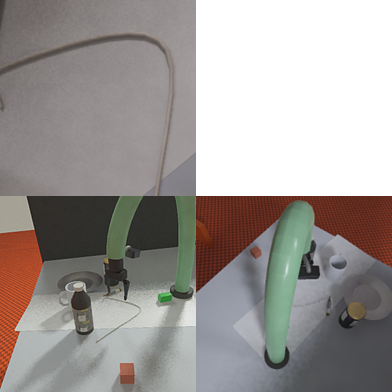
measured depth of the spot at pixel column 189, row 18	19.5 centimeters
the spot at pixel column 190, row 122 depth (from camera)	21.0 centimeters
estimated depth of the spot at pixel column 65, row 118	21.6 centimeters
the spot at pixel column 93, row 139 camera range	21.8 centimeters
